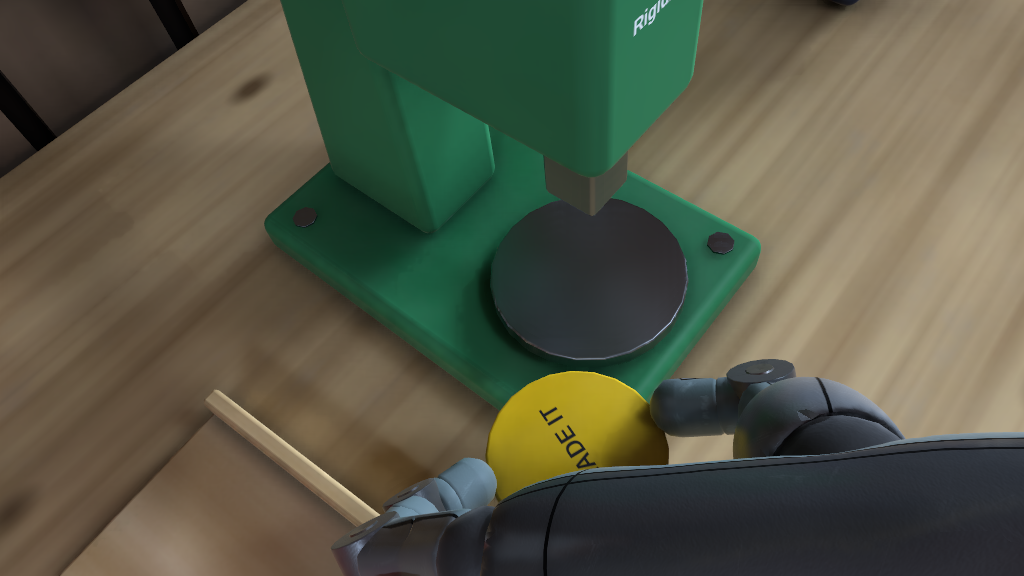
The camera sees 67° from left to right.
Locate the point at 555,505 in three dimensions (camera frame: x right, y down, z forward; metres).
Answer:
(0.008, 0.039, 0.139)

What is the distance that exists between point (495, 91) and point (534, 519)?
0.420 ft

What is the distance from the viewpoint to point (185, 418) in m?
0.340

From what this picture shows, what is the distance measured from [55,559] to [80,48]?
0.286 m

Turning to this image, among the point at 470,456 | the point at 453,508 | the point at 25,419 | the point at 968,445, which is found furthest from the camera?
the point at 25,419

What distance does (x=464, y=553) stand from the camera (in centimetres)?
14.5

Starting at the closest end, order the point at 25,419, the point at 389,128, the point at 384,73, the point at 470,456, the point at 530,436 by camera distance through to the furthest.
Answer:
the point at 530,436, the point at 384,73, the point at 389,128, the point at 470,456, the point at 25,419

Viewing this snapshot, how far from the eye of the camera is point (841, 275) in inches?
13.71

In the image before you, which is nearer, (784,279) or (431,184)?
(431,184)

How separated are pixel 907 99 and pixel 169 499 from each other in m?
0.400

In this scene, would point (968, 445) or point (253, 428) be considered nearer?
point (968, 445)

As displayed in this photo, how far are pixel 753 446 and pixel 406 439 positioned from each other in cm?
20.3

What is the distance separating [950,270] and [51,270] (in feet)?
1.426

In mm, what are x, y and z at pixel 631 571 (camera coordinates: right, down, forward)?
(20, 47, 126)

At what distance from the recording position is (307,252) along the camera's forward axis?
357 mm

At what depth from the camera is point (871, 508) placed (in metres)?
0.116

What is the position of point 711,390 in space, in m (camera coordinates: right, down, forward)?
(0.060, 0.031, 0.233)

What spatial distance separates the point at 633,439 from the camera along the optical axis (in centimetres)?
24.2

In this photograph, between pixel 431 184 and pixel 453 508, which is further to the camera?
pixel 431 184

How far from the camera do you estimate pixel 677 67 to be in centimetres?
22.3

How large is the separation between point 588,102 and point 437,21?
0.168ft

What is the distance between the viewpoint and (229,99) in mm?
449

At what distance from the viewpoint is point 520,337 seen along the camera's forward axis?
0.313 m
